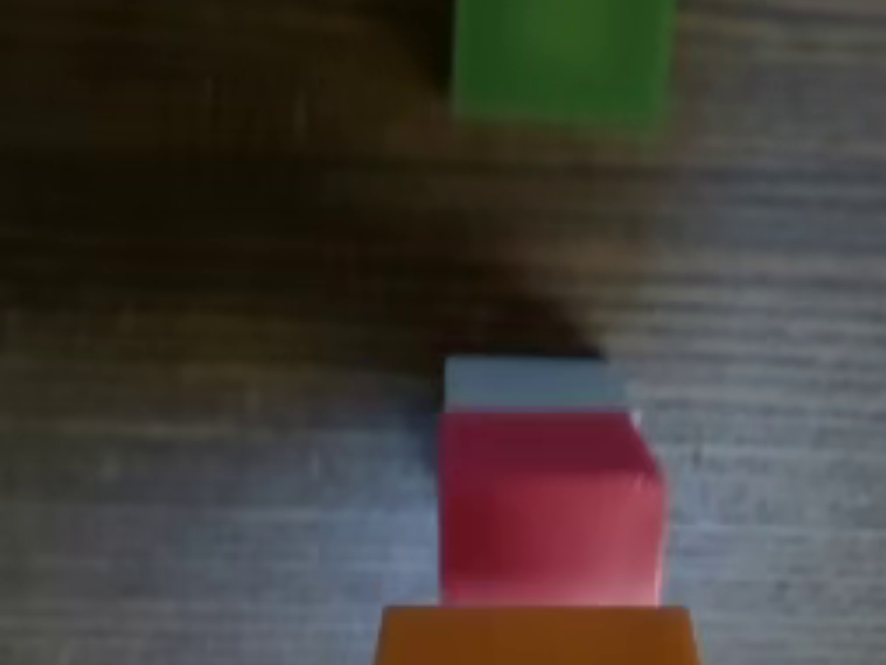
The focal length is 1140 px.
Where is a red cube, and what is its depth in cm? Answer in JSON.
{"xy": [555, 488], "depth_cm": 12.3}
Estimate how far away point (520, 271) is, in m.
0.170
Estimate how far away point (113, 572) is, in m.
0.181
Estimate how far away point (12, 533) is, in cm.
17.7
